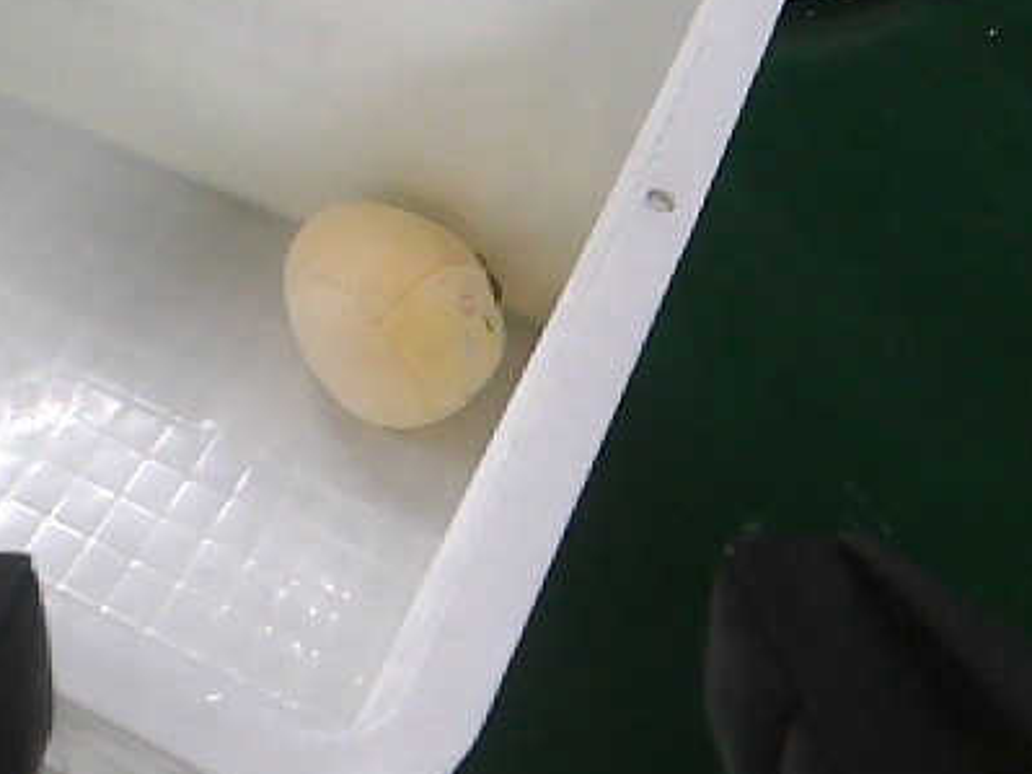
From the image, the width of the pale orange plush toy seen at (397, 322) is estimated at 6.8 centimeters.
